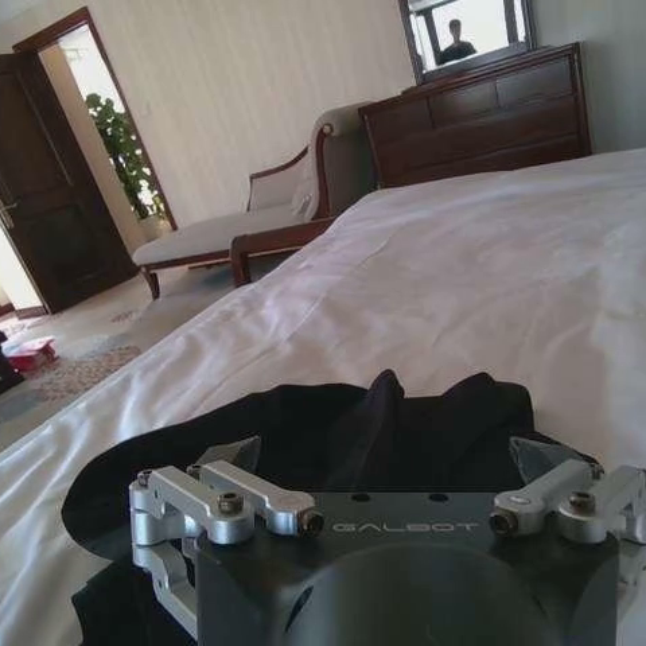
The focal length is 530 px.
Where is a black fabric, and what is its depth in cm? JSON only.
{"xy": [330, 438], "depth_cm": 41.3}
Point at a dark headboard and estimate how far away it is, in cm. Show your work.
Location: (512, 113)
Endpoints: (371, 137), (584, 98)
Apparent size = √((584 - 371)² + (137 - 98)²) = 217 px
Real size ≈ 111.0 cm
Depth = focal length · real size / apparent size = 530 · 111.0 / 217 = 271.1 cm
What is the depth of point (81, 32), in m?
4.225
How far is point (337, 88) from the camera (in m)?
3.398
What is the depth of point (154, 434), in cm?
39.7
